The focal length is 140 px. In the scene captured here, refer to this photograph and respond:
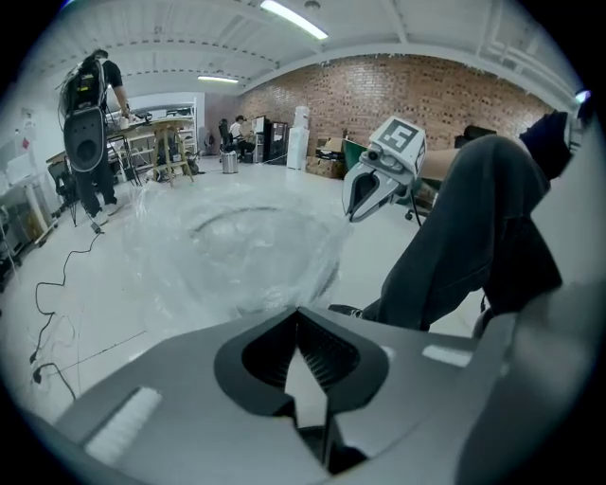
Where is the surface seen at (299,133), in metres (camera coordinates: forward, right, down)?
(2.375, 0.029, -2.080)

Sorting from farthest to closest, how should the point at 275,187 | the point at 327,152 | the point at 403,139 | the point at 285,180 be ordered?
1. the point at 327,152
2. the point at 285,180
3. the point at 275,187
4. the point at 403,139

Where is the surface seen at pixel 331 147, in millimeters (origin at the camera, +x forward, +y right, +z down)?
(2114, 564, -1570)

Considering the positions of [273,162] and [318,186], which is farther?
[273,162]

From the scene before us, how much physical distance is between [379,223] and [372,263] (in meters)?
0.531

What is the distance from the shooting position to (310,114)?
2440mm

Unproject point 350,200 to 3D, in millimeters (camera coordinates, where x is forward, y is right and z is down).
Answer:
(239, 93, -72)

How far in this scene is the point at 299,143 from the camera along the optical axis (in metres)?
2.490

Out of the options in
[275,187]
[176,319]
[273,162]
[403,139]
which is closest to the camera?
[403,139]

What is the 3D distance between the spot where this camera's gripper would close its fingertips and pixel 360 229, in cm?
86.8

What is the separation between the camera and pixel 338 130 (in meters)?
2.237

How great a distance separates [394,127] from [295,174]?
2.254 meters

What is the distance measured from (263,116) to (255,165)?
1423 mm

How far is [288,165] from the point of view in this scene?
9.319 feet

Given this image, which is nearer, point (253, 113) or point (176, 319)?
point (176, 319)

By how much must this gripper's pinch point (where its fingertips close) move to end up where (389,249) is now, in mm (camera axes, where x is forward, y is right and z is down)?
(623, 512, -4)

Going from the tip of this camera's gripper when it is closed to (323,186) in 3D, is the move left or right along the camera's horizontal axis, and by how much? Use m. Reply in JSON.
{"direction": "right", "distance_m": 0.318}

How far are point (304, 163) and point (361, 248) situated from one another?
8.837ft

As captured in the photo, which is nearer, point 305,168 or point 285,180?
point 285,180

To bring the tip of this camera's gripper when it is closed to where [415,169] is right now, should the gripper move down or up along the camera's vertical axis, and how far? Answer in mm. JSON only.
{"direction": "up", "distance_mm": 170}

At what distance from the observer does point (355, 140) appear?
2130 millimetres

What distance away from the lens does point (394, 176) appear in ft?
0.671

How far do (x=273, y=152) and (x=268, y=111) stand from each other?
1382mm

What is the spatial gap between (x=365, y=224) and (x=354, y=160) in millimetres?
1305

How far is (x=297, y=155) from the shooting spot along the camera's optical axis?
2615 millimetres

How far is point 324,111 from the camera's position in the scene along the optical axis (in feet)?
7.309

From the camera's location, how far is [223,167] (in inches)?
75.29
